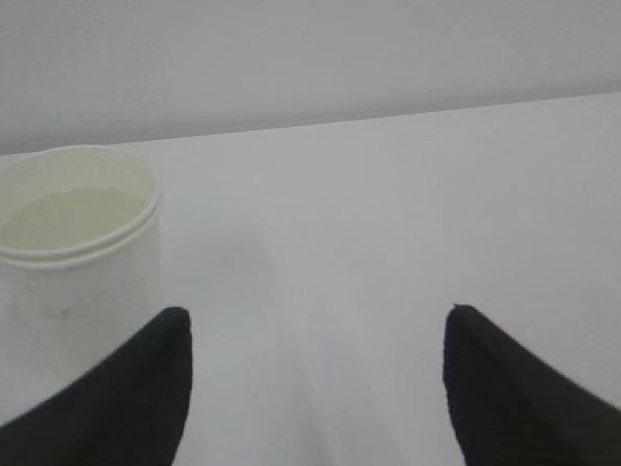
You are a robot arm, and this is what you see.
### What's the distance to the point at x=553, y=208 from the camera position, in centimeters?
35.1

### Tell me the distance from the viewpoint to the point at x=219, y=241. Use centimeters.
31.3

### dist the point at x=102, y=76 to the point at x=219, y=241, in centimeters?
17.2

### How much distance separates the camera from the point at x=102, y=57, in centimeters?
37.2

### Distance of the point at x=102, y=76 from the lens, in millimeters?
382

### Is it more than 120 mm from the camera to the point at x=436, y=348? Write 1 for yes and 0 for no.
1

